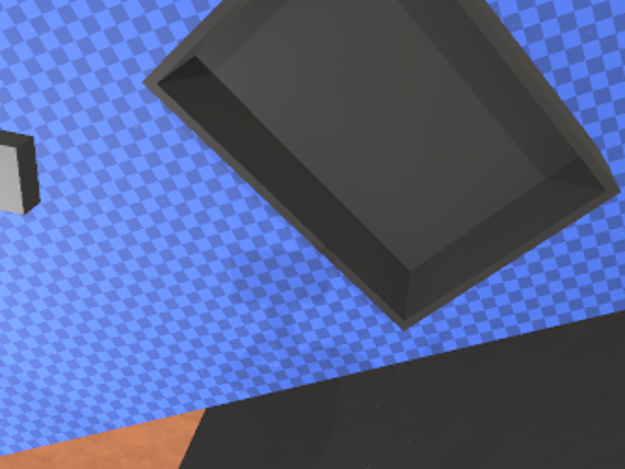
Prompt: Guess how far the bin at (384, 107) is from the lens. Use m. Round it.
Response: About 0.42 meters.

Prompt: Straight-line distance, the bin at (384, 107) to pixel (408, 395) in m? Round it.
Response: Close to 0.61 meters.

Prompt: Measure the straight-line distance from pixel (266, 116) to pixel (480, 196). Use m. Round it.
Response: Best guess: 0.16 meters.

